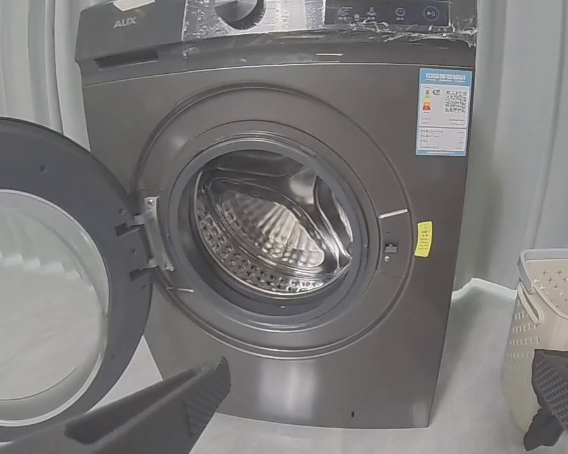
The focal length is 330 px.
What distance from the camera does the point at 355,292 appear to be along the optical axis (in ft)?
1.639

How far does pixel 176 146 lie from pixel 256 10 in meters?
0.224

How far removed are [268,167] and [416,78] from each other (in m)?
0.395

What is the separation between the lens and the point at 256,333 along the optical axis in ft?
1.920

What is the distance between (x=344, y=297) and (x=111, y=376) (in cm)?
41.2

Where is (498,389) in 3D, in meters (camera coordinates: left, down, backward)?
(-0.501, 0.422, -0.653)

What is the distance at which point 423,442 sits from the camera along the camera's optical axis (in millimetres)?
590

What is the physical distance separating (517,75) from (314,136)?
2.561 feet

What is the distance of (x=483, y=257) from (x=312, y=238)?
67.1 centimetres

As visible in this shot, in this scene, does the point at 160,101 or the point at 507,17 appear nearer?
the point at 160,101

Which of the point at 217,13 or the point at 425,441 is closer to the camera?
the point at 217,13

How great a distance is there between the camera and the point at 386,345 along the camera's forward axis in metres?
0.522

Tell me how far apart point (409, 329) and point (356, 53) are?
1.382ft

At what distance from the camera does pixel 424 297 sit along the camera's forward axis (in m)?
0.468

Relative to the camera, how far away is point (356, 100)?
0.380 metres

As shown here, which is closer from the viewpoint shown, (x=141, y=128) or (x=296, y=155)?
(x=296, y=155)

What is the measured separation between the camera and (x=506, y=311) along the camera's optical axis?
35.40 inches

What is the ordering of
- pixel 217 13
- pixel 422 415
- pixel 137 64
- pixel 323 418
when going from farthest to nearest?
pixel 323 418, pixel 422 415, pixel 137 64, pixel 217 13

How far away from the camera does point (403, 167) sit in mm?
398

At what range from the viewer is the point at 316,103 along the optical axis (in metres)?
0.400

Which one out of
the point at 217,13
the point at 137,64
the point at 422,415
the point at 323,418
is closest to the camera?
the point at 217,13

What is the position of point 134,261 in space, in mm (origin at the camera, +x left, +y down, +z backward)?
(238, 56, -523)

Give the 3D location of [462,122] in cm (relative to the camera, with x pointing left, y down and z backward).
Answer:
(-21.7, -13.1, -35.3)
